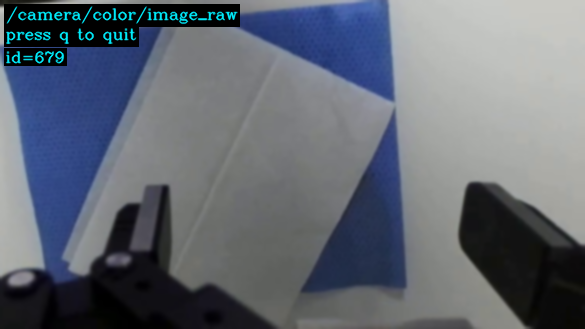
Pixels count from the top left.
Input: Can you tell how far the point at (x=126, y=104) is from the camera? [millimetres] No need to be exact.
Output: 338mm
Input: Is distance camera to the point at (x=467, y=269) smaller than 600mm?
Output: Yes
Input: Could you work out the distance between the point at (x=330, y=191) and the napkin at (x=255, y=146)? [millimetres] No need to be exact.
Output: 57mm
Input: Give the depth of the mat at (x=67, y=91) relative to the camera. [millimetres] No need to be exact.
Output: 330mm
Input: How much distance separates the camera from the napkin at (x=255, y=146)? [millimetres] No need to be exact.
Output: 347mm
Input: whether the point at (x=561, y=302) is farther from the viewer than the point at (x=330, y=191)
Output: No
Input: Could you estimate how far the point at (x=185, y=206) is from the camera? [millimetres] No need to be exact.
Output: 352mm
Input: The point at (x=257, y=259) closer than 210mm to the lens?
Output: No
